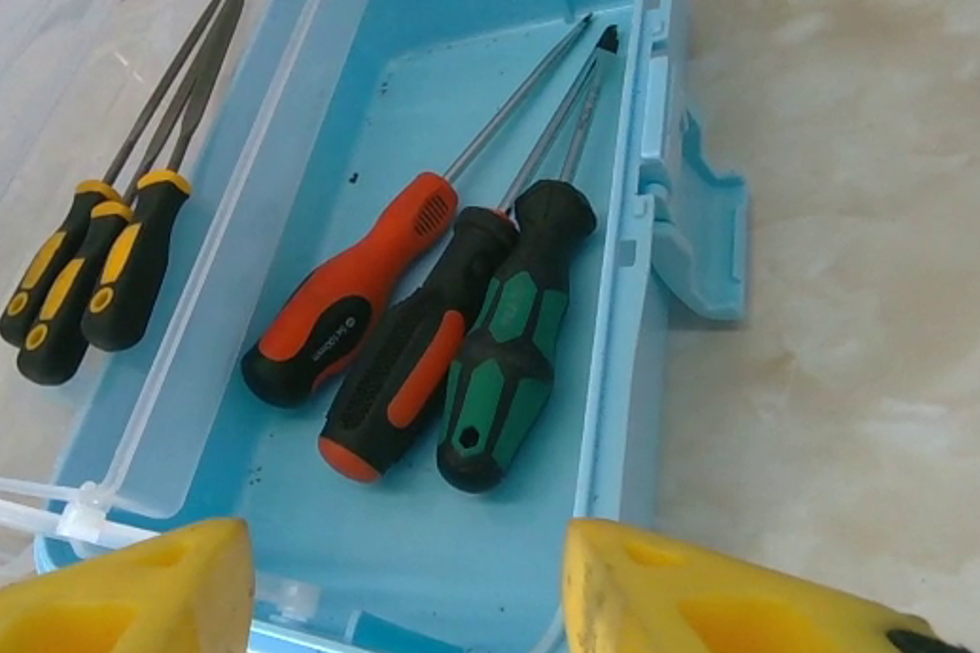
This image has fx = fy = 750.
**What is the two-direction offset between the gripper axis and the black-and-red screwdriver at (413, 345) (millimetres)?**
right 3 millimetres and down 46 millimetres

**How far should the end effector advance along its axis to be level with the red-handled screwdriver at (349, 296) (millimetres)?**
approx. 158 millimetres

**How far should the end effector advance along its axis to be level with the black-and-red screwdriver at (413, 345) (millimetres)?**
approx. 127 millimetres

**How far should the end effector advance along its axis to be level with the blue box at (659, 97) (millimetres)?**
approx. 110 millimetres

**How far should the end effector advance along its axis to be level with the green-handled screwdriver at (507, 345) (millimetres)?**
approx. 114 millimetres

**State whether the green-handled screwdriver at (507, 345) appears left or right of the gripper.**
right

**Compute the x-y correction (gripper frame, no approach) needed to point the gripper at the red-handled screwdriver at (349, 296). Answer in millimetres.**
left 19 millimetres and down 45 millimetres

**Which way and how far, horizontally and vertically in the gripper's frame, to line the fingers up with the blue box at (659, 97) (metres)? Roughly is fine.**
right 0.06 metres and up 0.03 metres

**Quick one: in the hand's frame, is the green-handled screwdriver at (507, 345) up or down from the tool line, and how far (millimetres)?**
down 38 millimetres

